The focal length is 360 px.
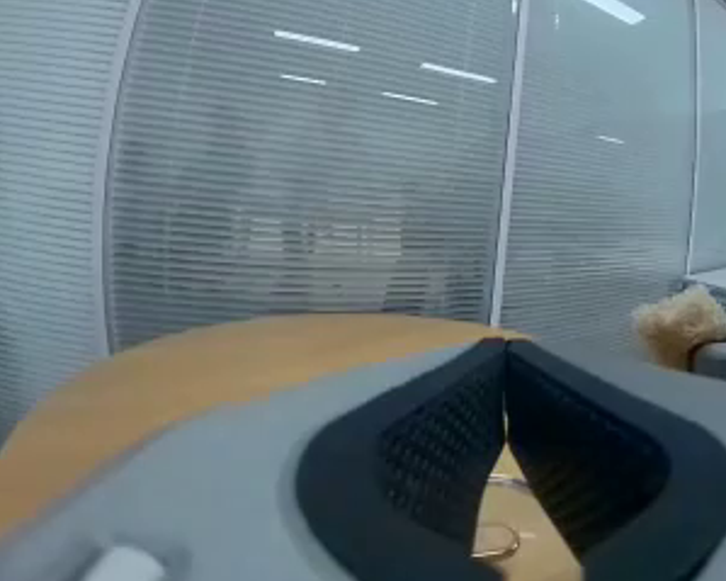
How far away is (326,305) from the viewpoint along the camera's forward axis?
1.063 m

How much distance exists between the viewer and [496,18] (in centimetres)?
86.5

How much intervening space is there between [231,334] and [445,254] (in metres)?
0.595

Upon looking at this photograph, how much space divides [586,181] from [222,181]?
44.82 inches

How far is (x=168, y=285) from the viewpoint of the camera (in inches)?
39.20

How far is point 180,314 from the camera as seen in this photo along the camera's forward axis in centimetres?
102.1

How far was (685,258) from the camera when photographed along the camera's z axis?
50.99 inches

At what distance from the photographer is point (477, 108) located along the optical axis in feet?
3.128

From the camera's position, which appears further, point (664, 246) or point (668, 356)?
point (664, 246)

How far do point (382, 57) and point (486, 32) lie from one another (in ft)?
1.153

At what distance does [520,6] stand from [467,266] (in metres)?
0.874

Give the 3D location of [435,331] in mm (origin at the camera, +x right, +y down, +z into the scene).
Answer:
(173, 105, 931)

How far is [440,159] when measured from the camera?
98.7 centimetres

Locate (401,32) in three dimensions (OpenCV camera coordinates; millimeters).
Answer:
(64, -699, 859)

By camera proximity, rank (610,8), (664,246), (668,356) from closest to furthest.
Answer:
(668,356) → (610,8) → (664,246)

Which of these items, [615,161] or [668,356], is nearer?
[668,356]

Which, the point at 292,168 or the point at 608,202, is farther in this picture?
the point at 608,202

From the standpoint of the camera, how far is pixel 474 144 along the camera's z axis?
98.6 cm

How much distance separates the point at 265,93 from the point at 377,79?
0.297 metres

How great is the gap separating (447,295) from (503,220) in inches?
11.30

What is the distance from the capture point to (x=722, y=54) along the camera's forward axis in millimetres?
1022

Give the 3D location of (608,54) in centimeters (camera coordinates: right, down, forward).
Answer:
(87.1, -84.1, 94.0)

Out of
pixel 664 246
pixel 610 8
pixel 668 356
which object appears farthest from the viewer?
pixel 664 246
